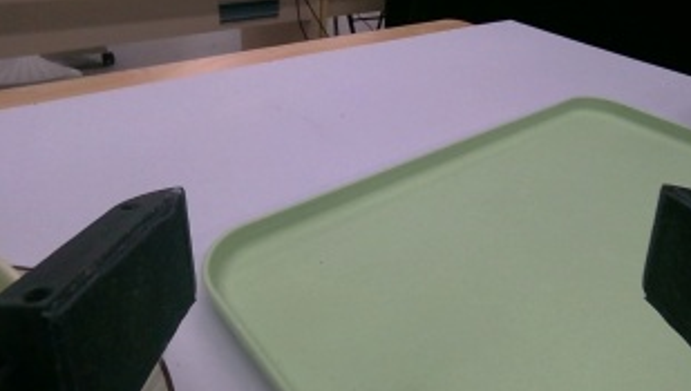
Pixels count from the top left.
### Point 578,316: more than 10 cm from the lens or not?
Yes.

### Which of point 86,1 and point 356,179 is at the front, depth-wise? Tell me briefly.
Point 356,179.

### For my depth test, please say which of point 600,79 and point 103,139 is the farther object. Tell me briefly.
I'd go with point 600,79.

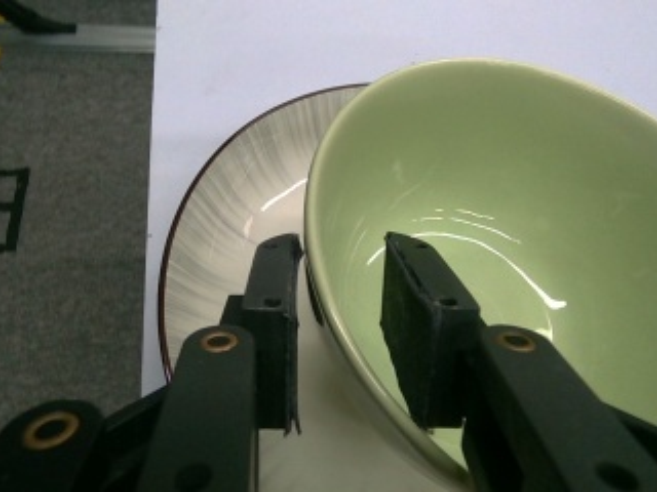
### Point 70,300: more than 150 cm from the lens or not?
No.

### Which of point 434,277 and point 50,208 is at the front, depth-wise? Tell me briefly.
Point 434,277.

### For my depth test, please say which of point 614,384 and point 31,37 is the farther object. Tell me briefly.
I'd go with point 31,37.

